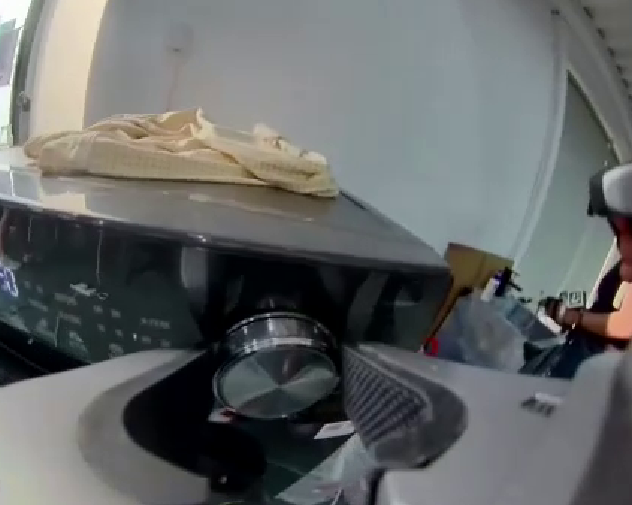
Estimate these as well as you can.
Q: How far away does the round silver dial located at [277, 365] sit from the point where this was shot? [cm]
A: 10.4
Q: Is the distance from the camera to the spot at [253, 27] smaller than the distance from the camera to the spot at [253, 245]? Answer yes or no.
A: No.
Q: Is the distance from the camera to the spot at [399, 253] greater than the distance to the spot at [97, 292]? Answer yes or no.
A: Yes.
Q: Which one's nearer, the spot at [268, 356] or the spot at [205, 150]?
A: spot at [268, 356]
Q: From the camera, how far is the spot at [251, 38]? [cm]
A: 56.2
